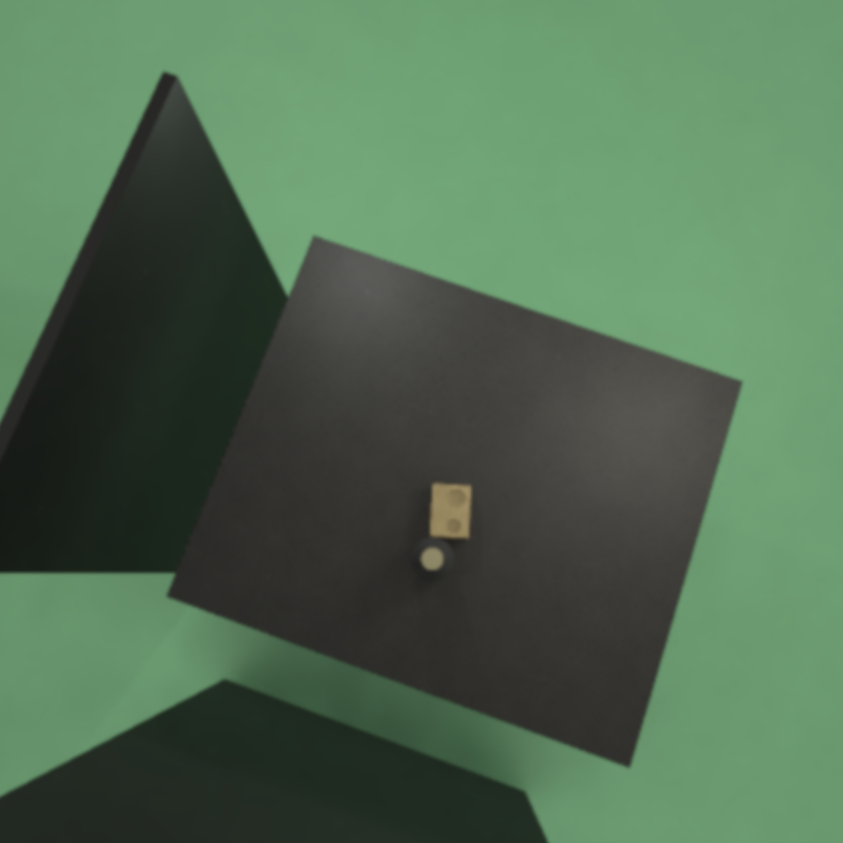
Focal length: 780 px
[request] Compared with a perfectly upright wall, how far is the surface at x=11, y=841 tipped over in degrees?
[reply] about 0°
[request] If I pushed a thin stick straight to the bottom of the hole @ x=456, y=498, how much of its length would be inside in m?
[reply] about 0.014 m
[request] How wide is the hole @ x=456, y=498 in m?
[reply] about 0.030 m
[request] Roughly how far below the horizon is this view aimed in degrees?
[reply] about 79°
